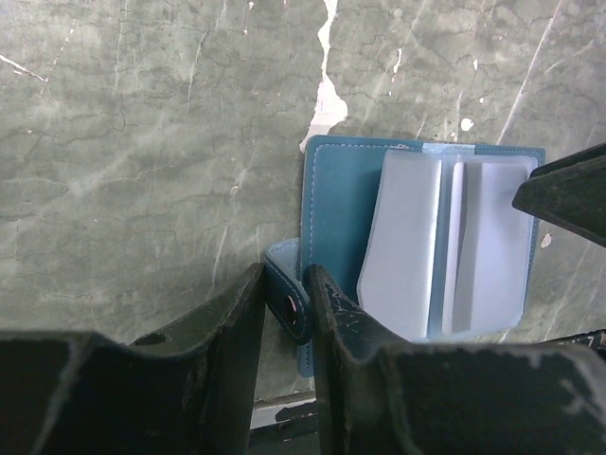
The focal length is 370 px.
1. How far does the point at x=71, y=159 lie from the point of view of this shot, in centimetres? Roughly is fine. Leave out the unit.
12
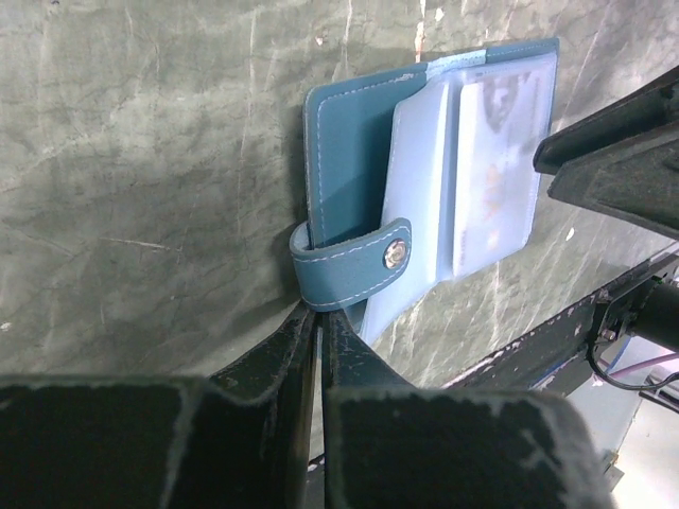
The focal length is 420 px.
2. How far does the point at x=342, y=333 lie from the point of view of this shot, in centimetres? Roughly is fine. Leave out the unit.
11
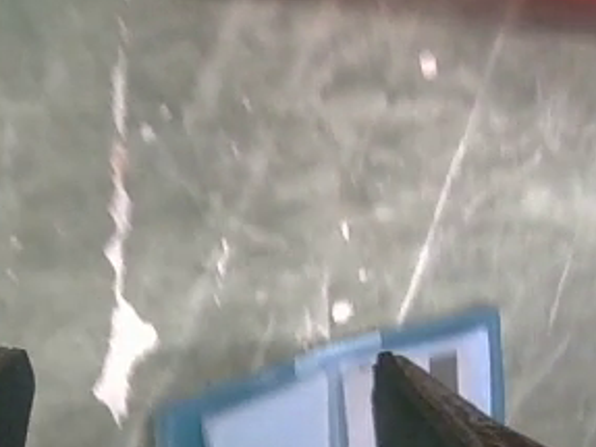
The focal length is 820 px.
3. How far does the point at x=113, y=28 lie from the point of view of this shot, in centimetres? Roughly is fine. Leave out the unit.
24
